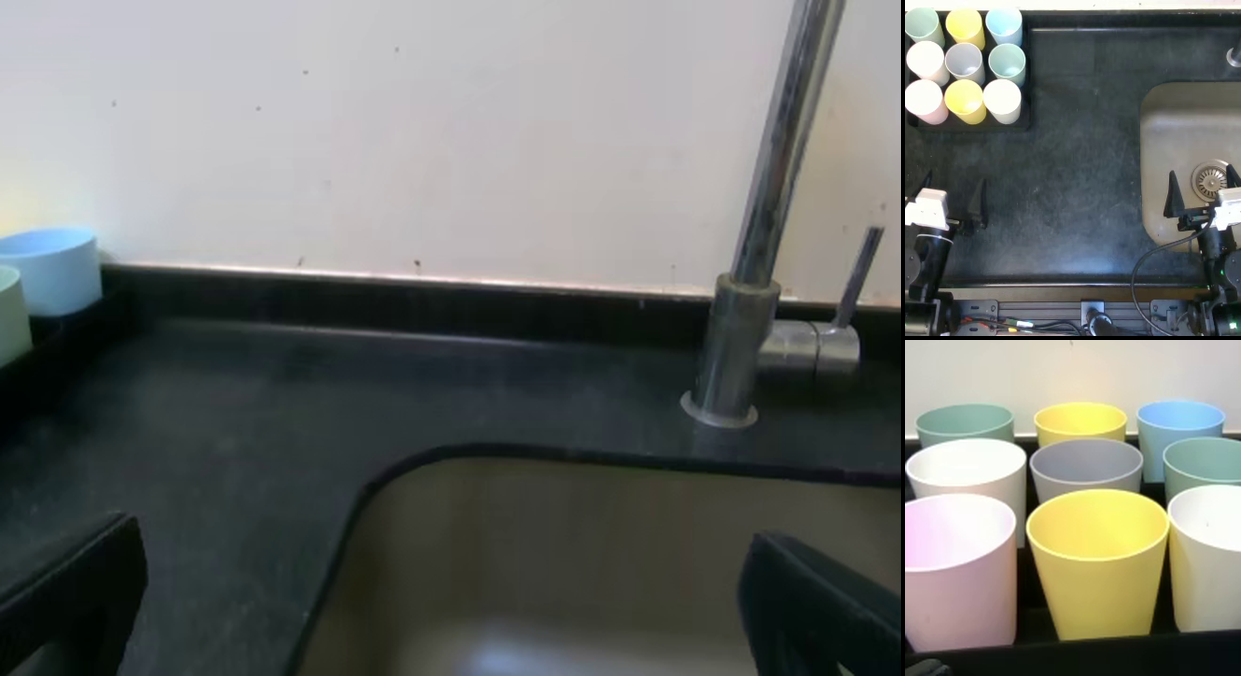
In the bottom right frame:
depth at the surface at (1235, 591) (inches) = 9.8
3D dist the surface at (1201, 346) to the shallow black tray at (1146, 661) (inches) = 11.8
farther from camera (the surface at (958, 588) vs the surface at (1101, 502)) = surface at (1101, 502)
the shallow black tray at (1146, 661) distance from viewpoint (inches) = 10.5
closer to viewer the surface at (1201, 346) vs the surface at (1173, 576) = surface at (1173, 576)
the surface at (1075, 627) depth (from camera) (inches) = 10.6
